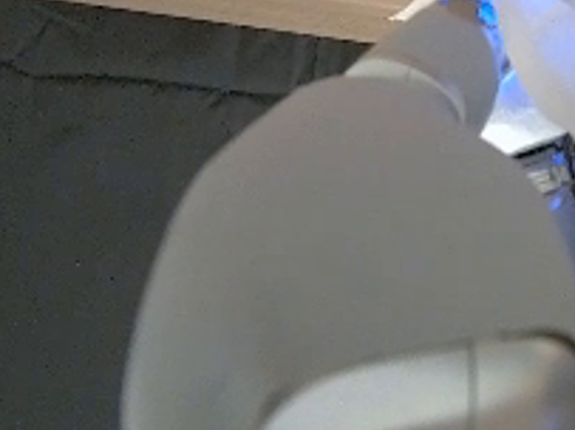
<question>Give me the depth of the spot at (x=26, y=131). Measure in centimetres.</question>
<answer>102.2 cm</answer>
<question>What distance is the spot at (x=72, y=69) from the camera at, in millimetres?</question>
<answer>977 mm</answer>
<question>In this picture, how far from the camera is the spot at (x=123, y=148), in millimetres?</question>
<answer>963 mm</answer>
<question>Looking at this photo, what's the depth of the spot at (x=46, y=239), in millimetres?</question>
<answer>1032 mm</answer>
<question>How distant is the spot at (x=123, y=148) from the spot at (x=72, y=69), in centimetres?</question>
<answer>12.3 cm</answer>
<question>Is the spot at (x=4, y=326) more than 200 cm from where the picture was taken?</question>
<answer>no</answer>
